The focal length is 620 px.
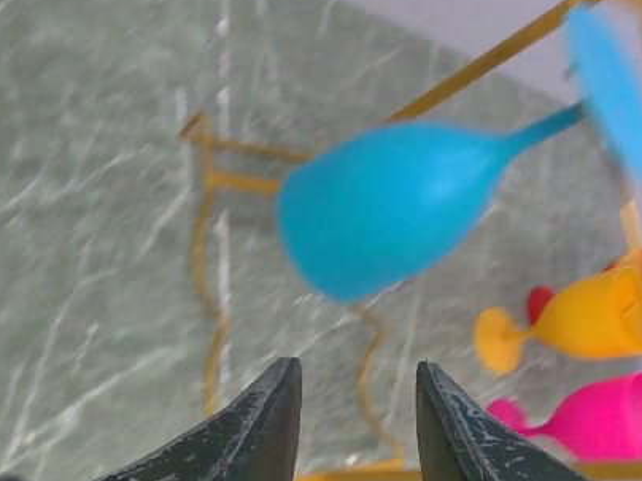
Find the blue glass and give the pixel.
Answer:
(390, 207)

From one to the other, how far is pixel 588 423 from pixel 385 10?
49.0 cm

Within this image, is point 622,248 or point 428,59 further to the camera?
point 622,248

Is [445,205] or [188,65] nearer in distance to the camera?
[445,205]

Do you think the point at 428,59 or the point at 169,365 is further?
the point at 428,59

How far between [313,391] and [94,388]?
17.8cm

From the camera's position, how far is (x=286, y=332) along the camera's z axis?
0.527m

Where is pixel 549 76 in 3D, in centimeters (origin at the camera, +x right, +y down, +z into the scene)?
(31.0, -22.1, 84.3)

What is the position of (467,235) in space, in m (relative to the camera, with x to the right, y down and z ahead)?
(0.165, -0.005, 0.693)

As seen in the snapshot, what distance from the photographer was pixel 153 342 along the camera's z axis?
46.3cm

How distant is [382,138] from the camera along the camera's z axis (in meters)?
0.298

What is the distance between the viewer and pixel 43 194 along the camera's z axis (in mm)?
455

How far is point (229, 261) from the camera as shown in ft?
1.704

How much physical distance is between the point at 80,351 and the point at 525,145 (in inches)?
12.79

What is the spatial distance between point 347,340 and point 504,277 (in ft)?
0.806

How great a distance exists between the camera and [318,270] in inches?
12.45

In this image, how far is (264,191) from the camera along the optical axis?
550 millimetres

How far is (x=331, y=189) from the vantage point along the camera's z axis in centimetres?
30.2
